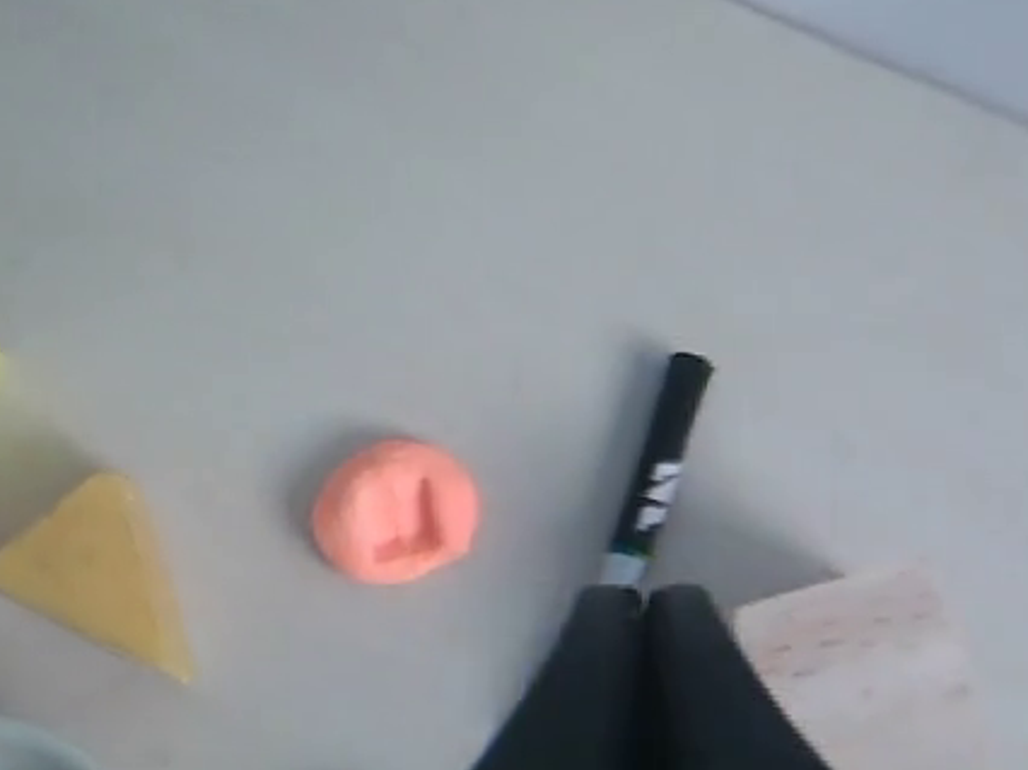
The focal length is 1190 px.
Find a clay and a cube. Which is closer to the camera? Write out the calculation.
Clay: pixel (396, 512), depth ≈ 40.0 cm
Cube: pixel (860, 660), depth ≈ 34.7 cm
Comparison: 34.7 < 40.0
Answer: cube
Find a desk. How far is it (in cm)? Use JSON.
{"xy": [230, 102], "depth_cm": 47.1}
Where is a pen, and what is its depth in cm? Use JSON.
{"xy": [667, 452], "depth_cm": 41.0}
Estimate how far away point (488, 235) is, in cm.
45.4
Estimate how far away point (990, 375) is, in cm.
44.6
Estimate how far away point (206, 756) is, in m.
0.383
